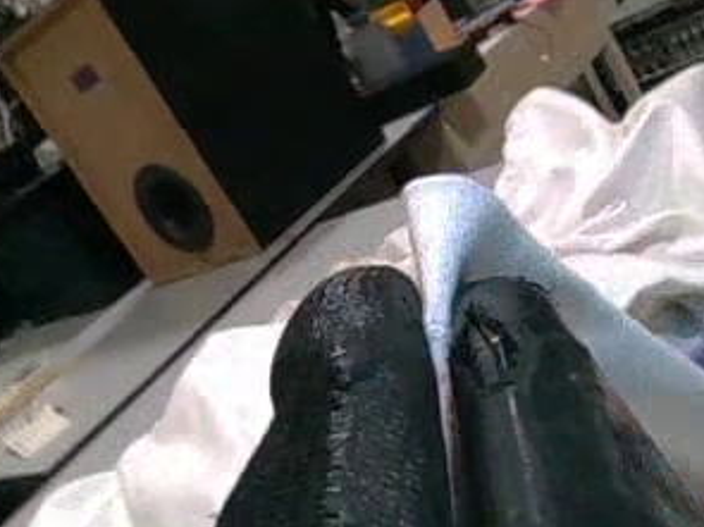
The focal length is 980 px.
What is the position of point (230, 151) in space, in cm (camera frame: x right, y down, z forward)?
(-12.6, -11.6, 100.0)

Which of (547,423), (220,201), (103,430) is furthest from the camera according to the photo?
(220,201)

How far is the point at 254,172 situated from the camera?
1014mm

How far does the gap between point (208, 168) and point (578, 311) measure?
89.2 centimetres

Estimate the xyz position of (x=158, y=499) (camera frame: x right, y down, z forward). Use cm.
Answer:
(-5.9, 7.3, 29.9)

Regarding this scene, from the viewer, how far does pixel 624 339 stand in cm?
12.0

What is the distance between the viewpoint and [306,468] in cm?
6.7

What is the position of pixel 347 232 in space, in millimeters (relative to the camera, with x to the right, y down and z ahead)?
(-5, -30, 914)

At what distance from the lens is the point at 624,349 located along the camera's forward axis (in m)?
0.121

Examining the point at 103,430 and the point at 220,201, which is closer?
the point at 103,430

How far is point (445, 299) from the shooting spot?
3.58 inches

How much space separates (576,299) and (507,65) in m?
1.221

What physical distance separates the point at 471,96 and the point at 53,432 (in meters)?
0.676

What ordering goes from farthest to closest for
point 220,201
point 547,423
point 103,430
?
point 220,201 → point 103,430 → point 547,423

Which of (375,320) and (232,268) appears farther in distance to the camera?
(232,268)

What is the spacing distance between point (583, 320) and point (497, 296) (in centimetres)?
2.9

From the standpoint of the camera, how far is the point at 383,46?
1259 mm

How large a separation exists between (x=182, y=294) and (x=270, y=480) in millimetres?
992

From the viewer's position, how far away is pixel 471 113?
1.230 metres

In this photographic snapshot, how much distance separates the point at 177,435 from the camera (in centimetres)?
32.5

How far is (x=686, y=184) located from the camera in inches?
14.26
